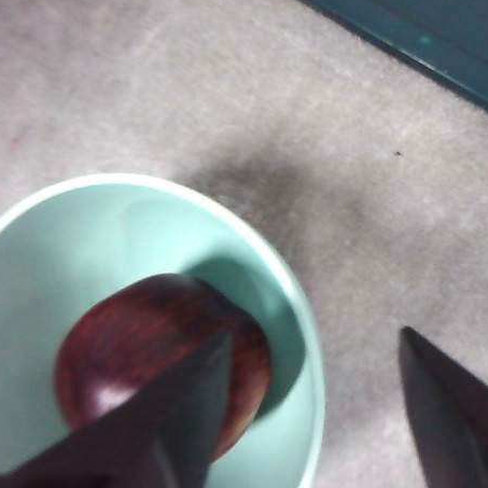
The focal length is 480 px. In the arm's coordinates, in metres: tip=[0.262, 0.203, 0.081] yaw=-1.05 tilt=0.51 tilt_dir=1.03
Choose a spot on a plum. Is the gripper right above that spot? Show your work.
Plum: at (154, 348)
Going straight down, the gripper lands at: (320, 342)
Error right in the picture ≈ -0.045 m
Error up in the picture ≈ -0.003 m
Picture right, in the arm's axes = (cos(yaw), sin(yaw)) = (cos(-1.05), sin(-1.05)) = (0.498, -0.867)
Picture up, in the arm's axes = (-sin(yaw), cos(yaw)) = (0.867, 0.498)
Move = error right × picture right + error up × picture up = -0.045 × (0.498, -0.867) + (-0.003) × (0.867, 0.498) = (-0.025, 0.038) m
Target = tip + move = (0.262, 0.203) + (-0.025, 0.038) = (0.237, 0.241) m
Distance to move = √((-0.025)² + 0.038²) = 0.045 m
Lined up (within 0.02 m)? 0.045 ≥ 0.02, so no
